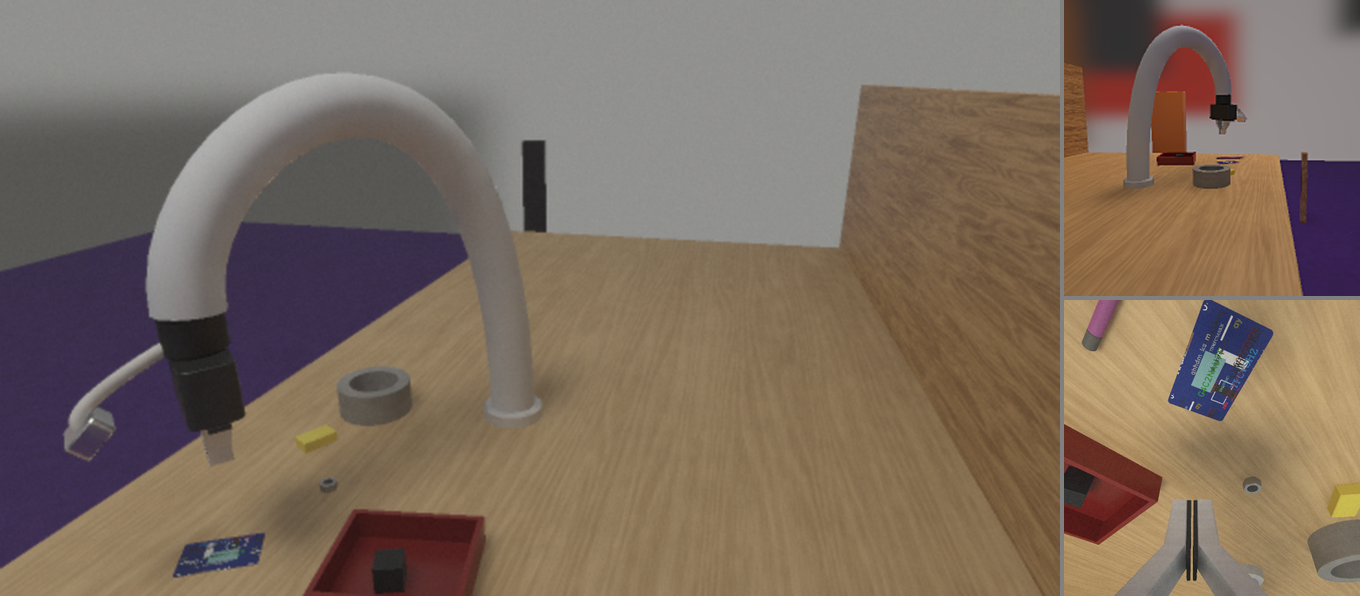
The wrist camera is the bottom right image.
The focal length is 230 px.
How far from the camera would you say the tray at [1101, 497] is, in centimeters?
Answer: 29.4 centimeters.
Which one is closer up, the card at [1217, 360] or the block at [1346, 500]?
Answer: The card.
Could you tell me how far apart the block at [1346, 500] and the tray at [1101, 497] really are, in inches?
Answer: 12.0 inches.
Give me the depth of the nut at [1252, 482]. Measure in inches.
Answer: 10.5 inches.
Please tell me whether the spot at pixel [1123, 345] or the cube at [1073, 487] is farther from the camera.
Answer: The cube at [1073, 487].
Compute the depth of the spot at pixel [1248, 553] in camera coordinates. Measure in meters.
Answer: 0.420 meters.
